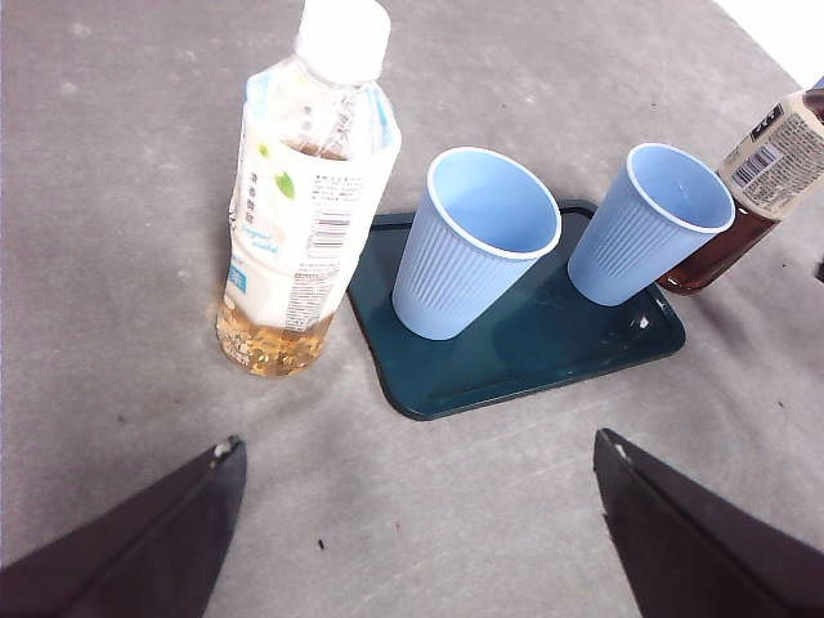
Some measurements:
Q: If the bottle near (318, 134) and the blue cup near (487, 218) swapped places, which way would the bottle near (318, 134) have to move across the image, left or right?
A: right
Q: A tight bounding box around the blue cup must grow to also include the bottle near (318, 134). Which side edge has to be pushed outward, the left or right one?
A: left
Q: If the tray near (542, 337) were shoved to the left across the picture, would it head toward the middle or the edge?
A: the middle
Q: If the hand sits mid-frame, which side of it, right or left, has less room to spare because of the tray near (542, 337)?
A: right
Q: For the blue cup and the bottle near (318, 134) to be equally far from the camera by moving only the blue cup, should the blue cup go toward the camera or away from the camera?
A: toward the camera
